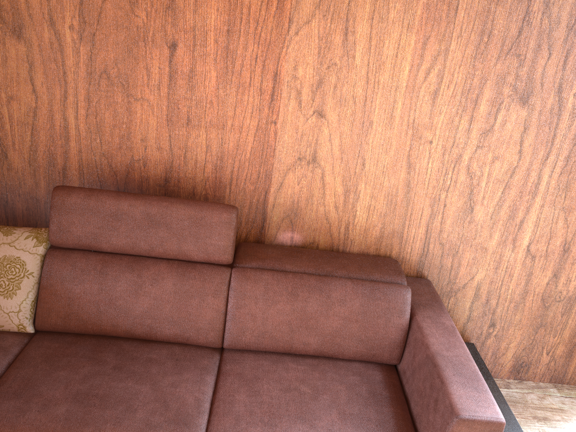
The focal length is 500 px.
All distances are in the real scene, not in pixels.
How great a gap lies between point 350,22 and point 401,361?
3.86 feet

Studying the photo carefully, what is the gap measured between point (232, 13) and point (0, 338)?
130cm

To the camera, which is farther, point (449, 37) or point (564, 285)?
point (564, 285)

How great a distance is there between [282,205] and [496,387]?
1.07 meters

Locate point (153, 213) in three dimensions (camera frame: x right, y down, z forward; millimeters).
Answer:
(-483, -18, 1693)

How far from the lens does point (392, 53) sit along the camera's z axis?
1.72 metres

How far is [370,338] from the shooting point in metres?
1.72

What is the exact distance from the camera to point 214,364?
1640 mm

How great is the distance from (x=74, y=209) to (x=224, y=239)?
51 cm

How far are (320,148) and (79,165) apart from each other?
2.95 feet

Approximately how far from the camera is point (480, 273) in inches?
80.8

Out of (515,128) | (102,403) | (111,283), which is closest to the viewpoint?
(102,403)

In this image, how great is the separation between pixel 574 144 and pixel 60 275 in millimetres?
1891

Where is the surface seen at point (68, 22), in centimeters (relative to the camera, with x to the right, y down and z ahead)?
(-76, -66, 167)

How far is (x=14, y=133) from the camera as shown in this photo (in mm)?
1806

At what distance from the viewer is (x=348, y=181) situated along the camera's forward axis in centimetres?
189

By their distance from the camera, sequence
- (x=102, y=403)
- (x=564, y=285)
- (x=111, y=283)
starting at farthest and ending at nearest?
(x=564, y=285) → (x=111, y=283) → (x=102, y=403)

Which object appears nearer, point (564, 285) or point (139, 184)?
point (139, 184)

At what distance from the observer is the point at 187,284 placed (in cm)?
170

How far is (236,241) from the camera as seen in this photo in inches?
78.0

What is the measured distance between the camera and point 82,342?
164 cm

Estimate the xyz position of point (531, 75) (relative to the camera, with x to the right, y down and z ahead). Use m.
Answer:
(0.83, -0.51, 1.75)

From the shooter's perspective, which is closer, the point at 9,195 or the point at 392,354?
the point at 392,354
